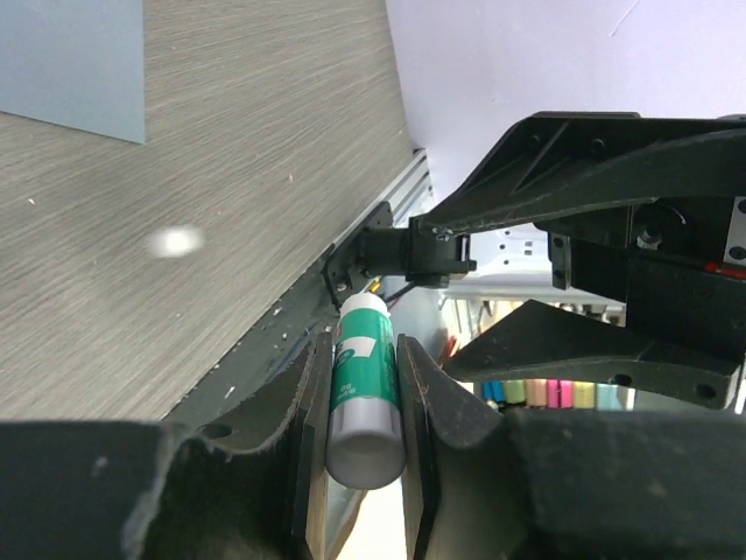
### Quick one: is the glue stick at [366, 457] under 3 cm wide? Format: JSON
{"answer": true}

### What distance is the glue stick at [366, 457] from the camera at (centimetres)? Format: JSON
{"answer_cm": 10.3}

